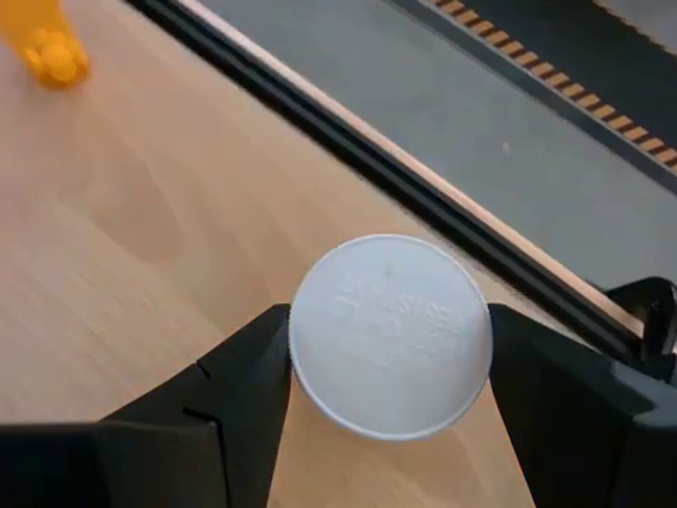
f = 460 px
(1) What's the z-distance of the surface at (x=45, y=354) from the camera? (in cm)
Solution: Looks like 15.3 centimeters.
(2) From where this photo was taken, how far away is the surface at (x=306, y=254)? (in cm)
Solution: 17.5 centimeters from the camera.
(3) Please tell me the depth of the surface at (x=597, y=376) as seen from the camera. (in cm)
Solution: Around 7.0 centimeters.
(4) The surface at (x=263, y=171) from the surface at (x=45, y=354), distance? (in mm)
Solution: Roughly 98 millimeters.
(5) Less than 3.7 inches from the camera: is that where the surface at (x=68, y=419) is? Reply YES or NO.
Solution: NO.
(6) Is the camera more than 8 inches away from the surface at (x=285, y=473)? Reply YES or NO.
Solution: NO.
